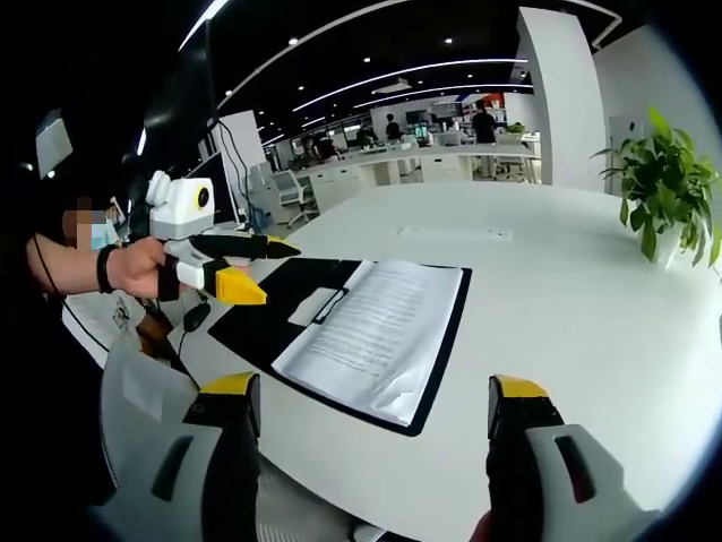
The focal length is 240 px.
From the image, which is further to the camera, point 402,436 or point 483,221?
point 483,221

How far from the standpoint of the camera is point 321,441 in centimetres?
21.3

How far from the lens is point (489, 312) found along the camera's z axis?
31.4cm

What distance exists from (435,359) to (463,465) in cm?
13.9

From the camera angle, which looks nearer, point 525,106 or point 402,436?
point 402,436

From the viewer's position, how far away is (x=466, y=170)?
2.541 meters

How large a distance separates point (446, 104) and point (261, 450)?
18.322 feet

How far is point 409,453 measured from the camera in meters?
0.183

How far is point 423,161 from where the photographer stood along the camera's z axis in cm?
224.3

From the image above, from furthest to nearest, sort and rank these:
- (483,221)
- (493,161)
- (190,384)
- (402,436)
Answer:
1. (493,161)
2. (483,221)
3. (190,384)
4. (402,436)

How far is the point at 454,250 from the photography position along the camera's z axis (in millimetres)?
488

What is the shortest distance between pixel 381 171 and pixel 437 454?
10.970 feet

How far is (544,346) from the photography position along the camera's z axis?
231mm

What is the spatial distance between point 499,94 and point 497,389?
293.22 inches

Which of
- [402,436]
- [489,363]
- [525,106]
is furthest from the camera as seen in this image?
[525,106]

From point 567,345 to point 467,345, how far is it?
0.480 feet

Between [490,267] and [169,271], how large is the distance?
19.50 inches

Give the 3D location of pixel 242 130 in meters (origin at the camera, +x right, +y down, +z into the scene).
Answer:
(-2.383, -2.803, 3.747)

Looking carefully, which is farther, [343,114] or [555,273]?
[343,114]

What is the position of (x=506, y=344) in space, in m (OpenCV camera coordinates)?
(0.188, 0.095, 0.258)

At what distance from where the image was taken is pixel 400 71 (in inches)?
150.96

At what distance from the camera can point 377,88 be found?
4662 millimetres

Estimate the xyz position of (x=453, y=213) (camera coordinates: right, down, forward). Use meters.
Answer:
(0.279, -0.177, 0.675)
